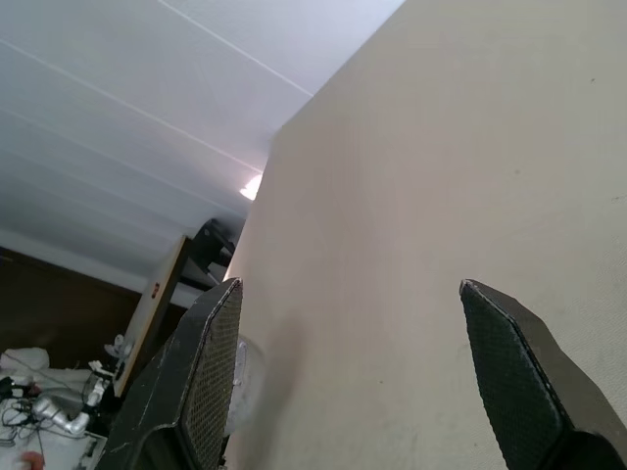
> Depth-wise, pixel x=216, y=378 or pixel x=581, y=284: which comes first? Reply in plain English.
Pixel x=216, y=378.
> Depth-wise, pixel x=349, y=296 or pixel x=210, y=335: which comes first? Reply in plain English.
Pixel x=210, y=335.
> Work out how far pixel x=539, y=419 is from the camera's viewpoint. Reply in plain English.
Around 0.068 m.
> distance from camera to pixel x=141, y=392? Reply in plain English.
Looks like 0.069 m.
